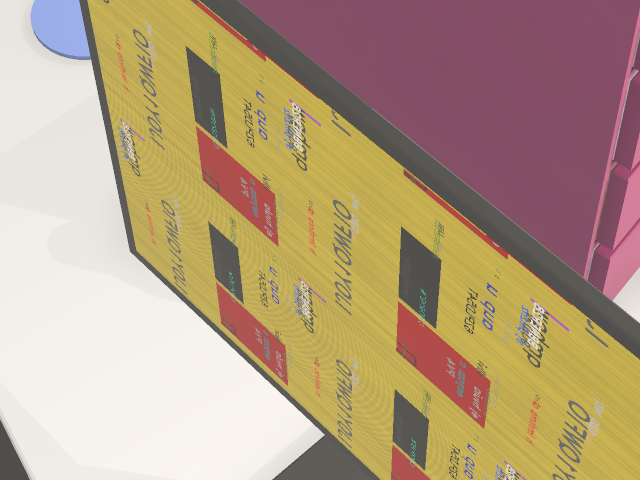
(1) From where this photo was taken, how far away is the spot at (x=576, y=191)?
Solution: approximately 38.8 in
(2) From where this photo was taken, how far away is the spot at (x=258, y=386)?
Solution: approximately 42.3 in
(3) Depth estimate for the spot at (x=144, y=451), please.
Solution: approximately 41.3 in
(4) From the camera, how far is the spot at (x=236, y=333)?
Solution: approximately 38.3 in
(5) What's the depth of the spot at (x=525, y=110) in this frame?
Solution: approximately 37.9 in
(6) Estimate, in the real 3D scene, the distance from the spot at (x=144, y=451) to the spot at (x=576, y=191).
Solution: approximately 12.6 in
